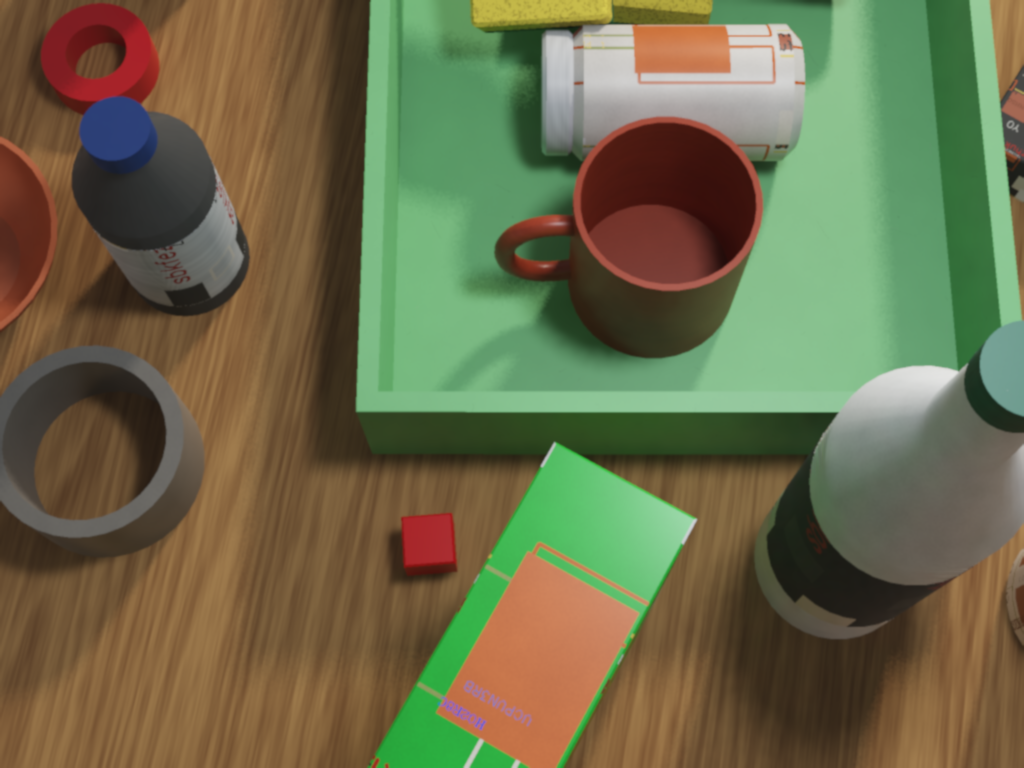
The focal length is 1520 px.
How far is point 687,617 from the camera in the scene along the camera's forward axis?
0.724 meters

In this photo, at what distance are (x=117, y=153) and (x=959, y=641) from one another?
1.456ft

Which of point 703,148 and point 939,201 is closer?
point 703,148

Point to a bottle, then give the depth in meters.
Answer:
(900, 493), 0.522 meters

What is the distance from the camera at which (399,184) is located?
789 mm

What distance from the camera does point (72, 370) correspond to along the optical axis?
72.2cm

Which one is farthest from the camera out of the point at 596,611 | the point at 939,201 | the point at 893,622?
the point at 939,201

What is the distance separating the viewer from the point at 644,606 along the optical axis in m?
0.519

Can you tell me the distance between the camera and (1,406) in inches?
27.89

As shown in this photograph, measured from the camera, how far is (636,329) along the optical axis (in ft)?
2.369

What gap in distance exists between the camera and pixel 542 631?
0.516 metres

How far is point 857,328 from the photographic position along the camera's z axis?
76.3 centimetres

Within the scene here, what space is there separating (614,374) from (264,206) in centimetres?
20.2

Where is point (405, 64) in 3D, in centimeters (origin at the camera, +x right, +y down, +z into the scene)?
(-5.7, -17.0, 81.0)

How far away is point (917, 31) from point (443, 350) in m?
0.308

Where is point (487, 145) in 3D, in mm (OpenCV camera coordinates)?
(-13, -125, 795)

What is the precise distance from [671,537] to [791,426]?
0.191 metres

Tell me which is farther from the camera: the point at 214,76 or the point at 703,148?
the point at 214,76
